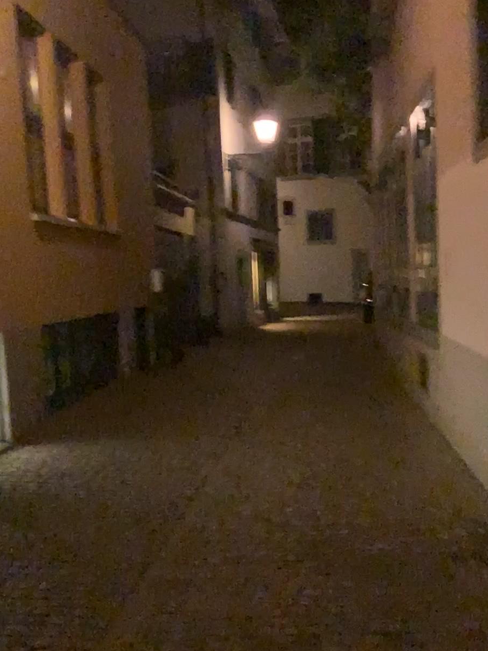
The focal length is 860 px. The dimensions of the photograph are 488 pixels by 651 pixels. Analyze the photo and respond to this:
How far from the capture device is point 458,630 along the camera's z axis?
3.41 m

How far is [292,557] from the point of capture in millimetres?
4532

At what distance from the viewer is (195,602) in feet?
13.1

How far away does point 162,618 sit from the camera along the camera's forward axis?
12.5 ft
